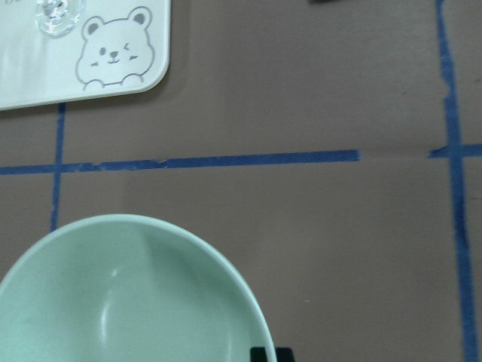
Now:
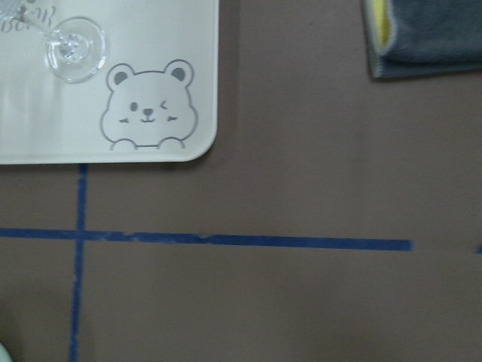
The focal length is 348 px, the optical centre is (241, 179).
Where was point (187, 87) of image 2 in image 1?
[146, 29]
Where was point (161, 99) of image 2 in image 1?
[125, 42]
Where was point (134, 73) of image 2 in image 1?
[104, 23]
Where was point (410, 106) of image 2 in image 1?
[348, 20]
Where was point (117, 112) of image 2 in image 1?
[89, 58]
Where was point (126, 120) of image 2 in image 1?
[96, 63]
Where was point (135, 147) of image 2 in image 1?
[103, 86]
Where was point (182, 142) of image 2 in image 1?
[141, 76]
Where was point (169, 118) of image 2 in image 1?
[130, 58]
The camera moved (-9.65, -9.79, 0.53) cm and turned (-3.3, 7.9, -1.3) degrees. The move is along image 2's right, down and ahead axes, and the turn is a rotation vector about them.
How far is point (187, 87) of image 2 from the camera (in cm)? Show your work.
In image 1: (146, 29)
Lens distortion: small
With the camera's turn undone = (146, 29) rotated by (3.3, -7.9, 1.3) degrees = (93, -7)
Shift in x = 93 - 187 = -94 px
Pixels from centre = 93 - 241 = -148 px
Depth = (focal length · move right - pixels from centre · move ahead) / shift = (348 · (-9.65) - (-148) · 0.53) / (-94) = (-3358.2 - (-78.44)) / (-94) = -3279.76 / (-94) = 34.9 cm
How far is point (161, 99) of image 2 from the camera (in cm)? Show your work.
In image 1: (125, 42)
Lens distortion: small
With the camera's turn undone = (125, 42) rotated by (3.3, -7.9, 1.3) degrees = (69, 6)
Shift in y = 6 - 99 = -93 px
Pixels from centre = 6 - 179 = -173 px
Depth = (focal length · move down - pixels from centre · move ahead) / shift = (348 · (-9.79) - (-173) · 0.53) / (-93) = (-3406.92 - (-91.69)) / (-93) = -3315.23 / (-93) = 35.6 cm
